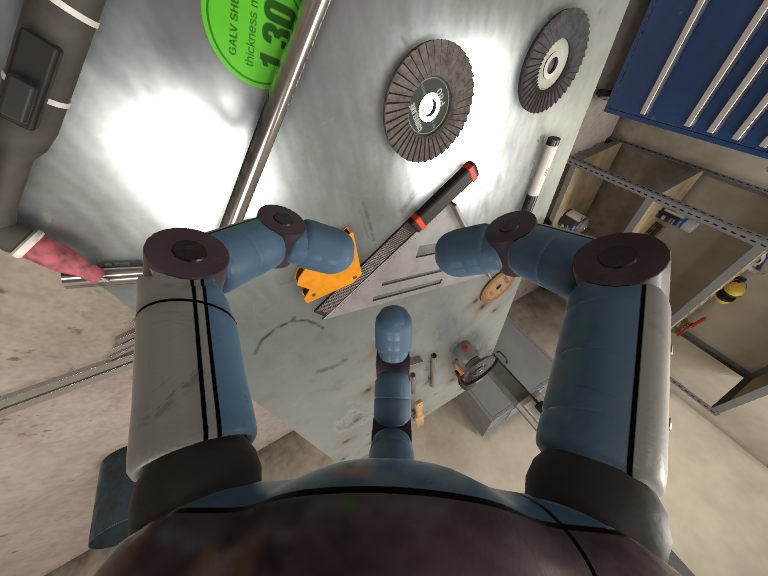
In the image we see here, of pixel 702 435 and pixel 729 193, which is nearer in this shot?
pixel 729 193

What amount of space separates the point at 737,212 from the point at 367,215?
249.8cm

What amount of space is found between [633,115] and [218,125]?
2120 millimetres

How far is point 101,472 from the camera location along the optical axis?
1622 mm

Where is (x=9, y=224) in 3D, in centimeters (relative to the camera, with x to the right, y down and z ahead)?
(-24.3, -4.1, 18.7)

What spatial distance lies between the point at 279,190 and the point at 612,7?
0.42 m

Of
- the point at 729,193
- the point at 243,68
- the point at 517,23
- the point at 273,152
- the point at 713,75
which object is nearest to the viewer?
the point at 243,68

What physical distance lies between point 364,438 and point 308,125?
910 mm

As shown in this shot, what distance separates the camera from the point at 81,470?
1.65 metres

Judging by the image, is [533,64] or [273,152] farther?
[533,64]

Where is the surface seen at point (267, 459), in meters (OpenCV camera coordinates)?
(-1.016, 1.496, 2.518)

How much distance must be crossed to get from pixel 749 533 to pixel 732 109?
266.5 centimetres

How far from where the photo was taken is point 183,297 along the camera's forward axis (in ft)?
0.20

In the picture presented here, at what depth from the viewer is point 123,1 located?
164mm

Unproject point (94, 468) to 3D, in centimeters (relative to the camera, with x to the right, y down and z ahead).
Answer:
(-169.3, 105.5, 168.8)

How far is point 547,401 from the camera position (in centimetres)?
5.6

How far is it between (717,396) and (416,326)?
3056mm

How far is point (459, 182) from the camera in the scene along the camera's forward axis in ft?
1.20

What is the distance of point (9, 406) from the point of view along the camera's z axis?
1.18m

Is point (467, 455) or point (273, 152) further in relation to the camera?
point (467, 455)

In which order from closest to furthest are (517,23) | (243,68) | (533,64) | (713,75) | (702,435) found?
(243,68) → (517,23) → (533,64) → (713,75) → (702,435)

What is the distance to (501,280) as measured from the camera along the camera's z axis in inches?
25.21

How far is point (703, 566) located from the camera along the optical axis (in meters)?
1.85
